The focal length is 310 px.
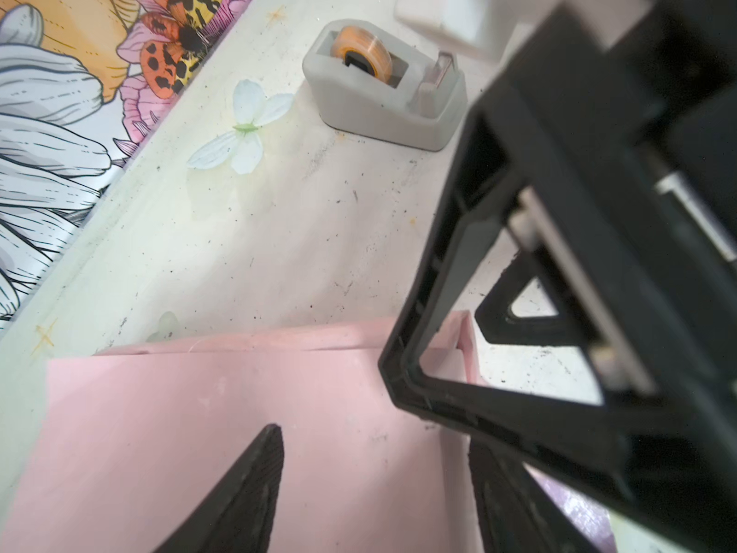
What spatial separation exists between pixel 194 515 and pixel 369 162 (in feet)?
0.735

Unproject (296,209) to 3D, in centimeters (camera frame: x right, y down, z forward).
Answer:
(-5.8, -5.1, 25.1)

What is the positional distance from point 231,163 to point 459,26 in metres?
0.260

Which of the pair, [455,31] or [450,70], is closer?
[455,31]

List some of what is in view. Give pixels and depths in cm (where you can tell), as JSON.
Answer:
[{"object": "table", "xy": [233, 249], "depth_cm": 25.8}, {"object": "tape dispenser", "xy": [377, 105], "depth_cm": 21.8}, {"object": "paper", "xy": [162, 431]}]

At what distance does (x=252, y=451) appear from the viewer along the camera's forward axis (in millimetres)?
83

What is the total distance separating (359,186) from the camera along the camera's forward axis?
0.788ft

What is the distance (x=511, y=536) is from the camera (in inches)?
2.87

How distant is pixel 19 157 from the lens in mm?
298

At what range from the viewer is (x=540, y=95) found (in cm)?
4.1

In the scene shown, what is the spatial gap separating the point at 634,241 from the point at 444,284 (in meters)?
0.036

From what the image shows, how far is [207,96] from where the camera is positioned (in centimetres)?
33.4

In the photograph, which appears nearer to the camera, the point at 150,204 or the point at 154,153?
the point at 150,204

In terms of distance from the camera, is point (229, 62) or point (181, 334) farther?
point (229, 62)

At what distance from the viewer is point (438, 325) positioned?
0.268ft

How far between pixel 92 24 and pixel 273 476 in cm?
42.3

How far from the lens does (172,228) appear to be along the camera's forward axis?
287 mm

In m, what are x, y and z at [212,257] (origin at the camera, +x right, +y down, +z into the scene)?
(-0.129, -0.015, 0.263)
